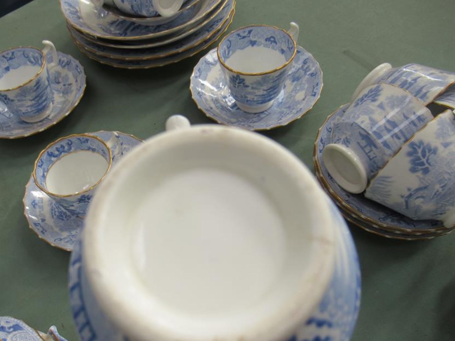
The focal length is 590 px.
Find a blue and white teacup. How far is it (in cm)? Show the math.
Location: (372, 133)
Edges: (333, 177), (408, 93)
Size in pixels = sqrt((408 - 333)^2 + (177 - 93)^2) = 113 px
Real size ≈ 8.5 cm
Distance from the camera = focal length * real size / size in pixels = 590 * 8.5 / 113 = 44.4 cm
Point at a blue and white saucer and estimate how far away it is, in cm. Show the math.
Location: (165, 59)
Edges: (88, 57), (230, 24)
Size in pixels = sqrt((230 - 88)^2 + (57 - 24)^2) = 146 px
Real size ≈ 14.3 cm
Distance from the camera = focal length * real size / size in pixels = 590 * 14.3 / 146 = 57.8 cm
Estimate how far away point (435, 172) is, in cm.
42.1
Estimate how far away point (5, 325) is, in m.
0.426
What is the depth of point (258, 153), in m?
0.295
